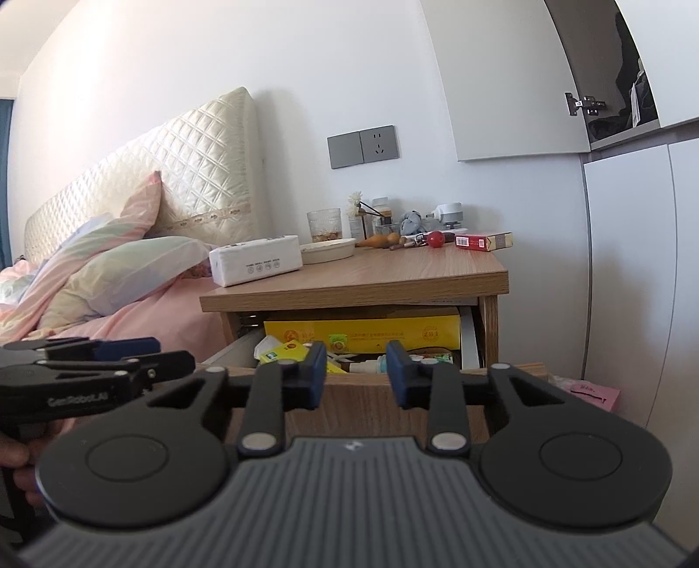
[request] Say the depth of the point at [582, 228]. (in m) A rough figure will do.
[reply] 0.67 meters
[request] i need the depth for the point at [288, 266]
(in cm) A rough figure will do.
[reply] 52 centimeters
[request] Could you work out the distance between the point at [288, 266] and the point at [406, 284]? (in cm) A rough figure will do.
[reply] 24 centimeters
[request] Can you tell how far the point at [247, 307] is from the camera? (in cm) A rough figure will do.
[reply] 41 centimeters
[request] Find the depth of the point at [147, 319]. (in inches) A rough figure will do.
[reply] 18 inches
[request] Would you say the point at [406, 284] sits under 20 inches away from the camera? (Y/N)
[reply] Y
